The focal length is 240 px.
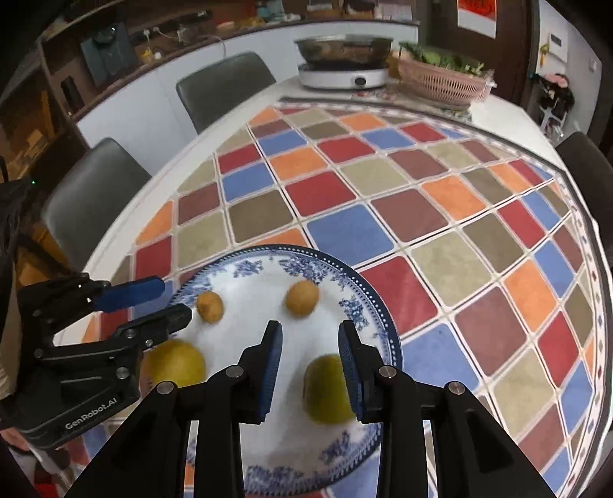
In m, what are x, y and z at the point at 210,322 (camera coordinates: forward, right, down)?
(0.191, -0.088, 0.051)

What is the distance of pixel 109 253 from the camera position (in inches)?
11.20

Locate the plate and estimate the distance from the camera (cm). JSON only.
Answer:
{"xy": [383, 326], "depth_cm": 16.8}

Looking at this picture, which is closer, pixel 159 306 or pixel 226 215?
pixel 159 306

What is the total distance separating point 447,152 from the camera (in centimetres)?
29.7

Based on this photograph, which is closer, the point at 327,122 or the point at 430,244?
the point at 430,244

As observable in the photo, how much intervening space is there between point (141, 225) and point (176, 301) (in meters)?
0.188

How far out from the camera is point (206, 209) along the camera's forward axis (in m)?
0.290

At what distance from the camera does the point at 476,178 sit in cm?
26.2

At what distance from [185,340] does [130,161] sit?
708mm

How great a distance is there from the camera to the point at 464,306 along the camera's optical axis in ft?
0.585

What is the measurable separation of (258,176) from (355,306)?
0.752 ft

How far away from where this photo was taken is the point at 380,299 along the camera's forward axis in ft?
0.586

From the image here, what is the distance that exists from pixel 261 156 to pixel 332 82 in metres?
0.312

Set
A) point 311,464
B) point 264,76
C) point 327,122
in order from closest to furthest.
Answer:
point 311,464 < point 327,122 < point 264,76

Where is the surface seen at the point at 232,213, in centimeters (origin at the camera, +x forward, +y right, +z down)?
(27.6, -9.5, -6.2)

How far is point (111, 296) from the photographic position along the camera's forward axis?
116 mm

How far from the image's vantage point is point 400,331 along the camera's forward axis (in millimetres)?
178
